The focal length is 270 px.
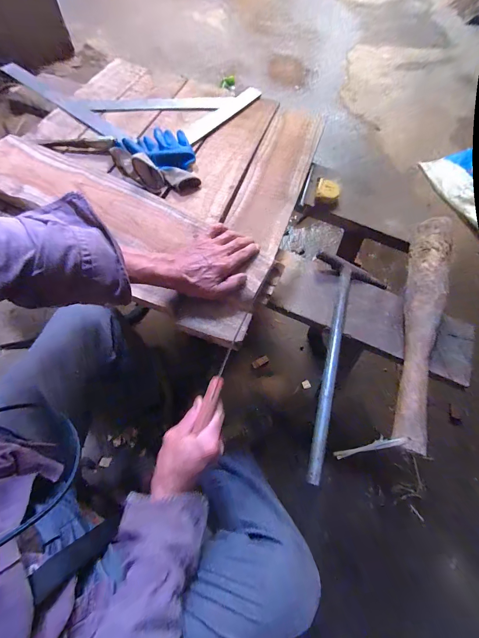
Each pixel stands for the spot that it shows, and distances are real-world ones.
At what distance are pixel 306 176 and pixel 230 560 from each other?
2.506ft

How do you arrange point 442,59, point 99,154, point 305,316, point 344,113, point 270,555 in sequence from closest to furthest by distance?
point 270,555
point 305,316
point 99,154
point 344,113
point 442,59

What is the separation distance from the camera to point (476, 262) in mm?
1056

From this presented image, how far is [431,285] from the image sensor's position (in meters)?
0.49

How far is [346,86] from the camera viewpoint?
1818 mm

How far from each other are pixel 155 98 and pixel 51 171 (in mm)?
362

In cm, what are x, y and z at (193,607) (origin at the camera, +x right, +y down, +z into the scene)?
(-6.1, 38.4, 36.0)

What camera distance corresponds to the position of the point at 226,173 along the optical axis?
62.4 centimetres

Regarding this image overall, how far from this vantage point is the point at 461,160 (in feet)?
4.67

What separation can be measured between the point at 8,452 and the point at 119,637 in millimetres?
285

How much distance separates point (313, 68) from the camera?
1867 mm

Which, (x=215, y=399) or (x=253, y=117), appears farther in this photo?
(x=253, y=117)

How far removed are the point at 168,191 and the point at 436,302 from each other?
1.881 feet

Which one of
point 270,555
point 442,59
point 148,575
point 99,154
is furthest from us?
point 442,59

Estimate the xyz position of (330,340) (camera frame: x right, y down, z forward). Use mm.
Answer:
(166, 40, 494)

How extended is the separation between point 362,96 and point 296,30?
2.383 feet

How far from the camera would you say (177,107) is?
705 millimetres

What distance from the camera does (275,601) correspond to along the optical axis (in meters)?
0.36

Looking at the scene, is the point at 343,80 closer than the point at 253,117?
No

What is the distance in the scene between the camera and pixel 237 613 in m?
0.35

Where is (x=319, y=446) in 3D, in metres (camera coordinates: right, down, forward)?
(0.123, 0.195, 0.413)

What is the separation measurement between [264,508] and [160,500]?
0.28 meters

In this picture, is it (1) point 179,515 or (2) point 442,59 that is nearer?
(1) point 179,515
